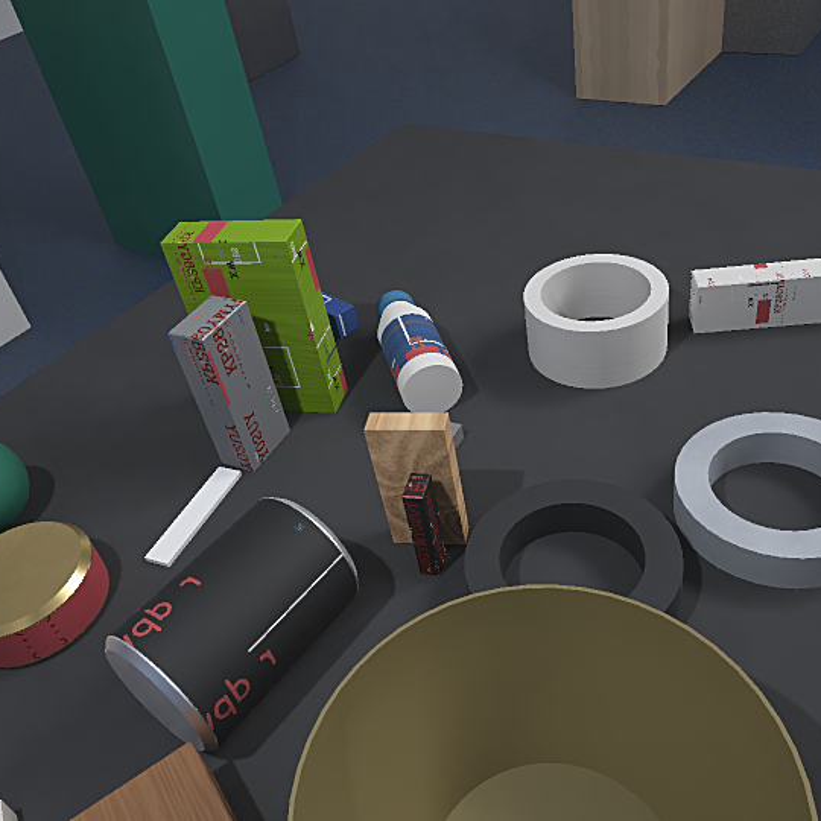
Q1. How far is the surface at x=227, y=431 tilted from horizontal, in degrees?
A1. ~90°

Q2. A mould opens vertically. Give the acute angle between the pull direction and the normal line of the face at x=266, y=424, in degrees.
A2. ~90°

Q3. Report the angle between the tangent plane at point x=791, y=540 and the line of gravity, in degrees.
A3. ~90°

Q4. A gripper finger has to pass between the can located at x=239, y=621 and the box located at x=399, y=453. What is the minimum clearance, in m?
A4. ~0.046 m

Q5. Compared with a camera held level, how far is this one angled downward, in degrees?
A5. ~39°

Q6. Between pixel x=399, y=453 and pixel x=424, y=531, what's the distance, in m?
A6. ~0.044 m

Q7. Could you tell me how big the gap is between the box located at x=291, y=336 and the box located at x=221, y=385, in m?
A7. ~0.015 m

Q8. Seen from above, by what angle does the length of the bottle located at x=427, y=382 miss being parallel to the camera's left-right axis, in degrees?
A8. ~76°

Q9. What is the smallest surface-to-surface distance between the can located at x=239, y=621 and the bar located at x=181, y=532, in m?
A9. ~0.066 m

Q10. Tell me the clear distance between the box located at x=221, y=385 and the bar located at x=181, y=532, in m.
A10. ~0.004 m

